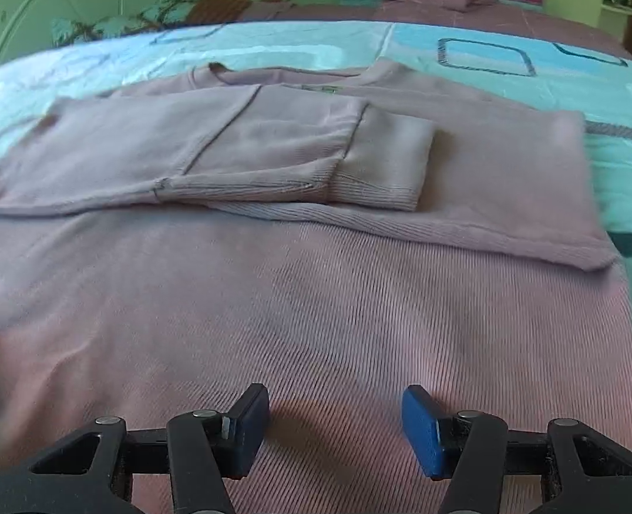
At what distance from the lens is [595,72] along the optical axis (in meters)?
0.40

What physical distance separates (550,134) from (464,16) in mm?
1424

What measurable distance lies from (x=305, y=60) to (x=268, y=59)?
0.143ft

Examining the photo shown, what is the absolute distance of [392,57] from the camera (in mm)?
424

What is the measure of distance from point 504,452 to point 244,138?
259 mm

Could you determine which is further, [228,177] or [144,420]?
[228,177]

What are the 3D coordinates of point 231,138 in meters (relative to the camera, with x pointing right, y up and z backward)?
(-0.058, 0.081, -0.290)

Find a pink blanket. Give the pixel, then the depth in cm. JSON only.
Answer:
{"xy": [453, 9], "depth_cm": 146.3}

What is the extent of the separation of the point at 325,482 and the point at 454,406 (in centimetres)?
5.5

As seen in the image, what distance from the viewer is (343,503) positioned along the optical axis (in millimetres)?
130

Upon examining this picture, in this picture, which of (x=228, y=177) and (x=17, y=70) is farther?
(x=17, y=70)

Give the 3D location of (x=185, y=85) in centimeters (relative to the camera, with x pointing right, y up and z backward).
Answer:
(-12.6, 16.7, -39.0)

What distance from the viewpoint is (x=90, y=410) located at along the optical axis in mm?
161

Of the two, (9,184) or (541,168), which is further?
(9,184)

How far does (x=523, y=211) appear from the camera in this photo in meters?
0.23

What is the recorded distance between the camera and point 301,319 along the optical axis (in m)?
0.19

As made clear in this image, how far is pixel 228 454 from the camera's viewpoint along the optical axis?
3.58 inches

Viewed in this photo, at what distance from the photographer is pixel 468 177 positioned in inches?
9.97
